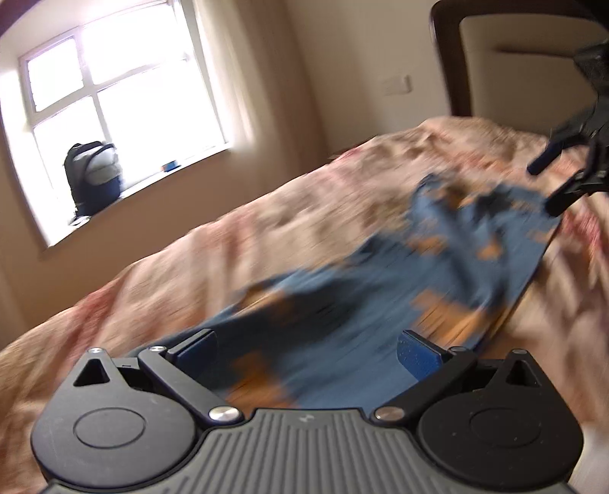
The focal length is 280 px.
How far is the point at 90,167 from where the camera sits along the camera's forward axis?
116.1 centimetres

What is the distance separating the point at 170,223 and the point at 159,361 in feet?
5.305

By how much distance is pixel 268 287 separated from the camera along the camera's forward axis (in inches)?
11.81

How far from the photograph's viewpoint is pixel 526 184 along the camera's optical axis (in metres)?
0.396

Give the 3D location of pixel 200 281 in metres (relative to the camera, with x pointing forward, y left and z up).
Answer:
(0.351, 0.141, -0.025)

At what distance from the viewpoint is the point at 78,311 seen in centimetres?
33.0

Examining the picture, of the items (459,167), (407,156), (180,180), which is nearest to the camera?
(459,167)

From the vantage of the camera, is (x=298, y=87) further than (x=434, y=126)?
Yes

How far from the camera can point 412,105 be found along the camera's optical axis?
1.202 metres

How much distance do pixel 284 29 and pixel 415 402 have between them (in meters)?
1.998

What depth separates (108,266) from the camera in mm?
1312

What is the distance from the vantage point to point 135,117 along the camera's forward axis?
68.10 inches

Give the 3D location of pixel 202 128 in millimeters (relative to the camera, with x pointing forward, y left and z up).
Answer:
(2111, 907, 1158)

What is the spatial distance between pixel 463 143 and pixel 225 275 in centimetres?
66.2

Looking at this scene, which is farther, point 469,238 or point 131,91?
point 131,91

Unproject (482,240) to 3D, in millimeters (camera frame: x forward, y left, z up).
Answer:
(308, -221, 29)

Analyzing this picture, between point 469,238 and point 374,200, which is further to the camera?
point 374,200

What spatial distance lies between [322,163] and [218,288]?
1.653 metres

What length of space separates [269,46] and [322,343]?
1.796 meters

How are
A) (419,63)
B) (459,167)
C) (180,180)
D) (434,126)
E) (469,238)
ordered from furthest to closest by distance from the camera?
(180,180), (419,63), (434,126), (459,167), (469,238)

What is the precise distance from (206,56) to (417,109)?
127.1 centimetres

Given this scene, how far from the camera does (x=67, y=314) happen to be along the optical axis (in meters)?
0.333

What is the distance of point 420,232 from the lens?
1.086ft
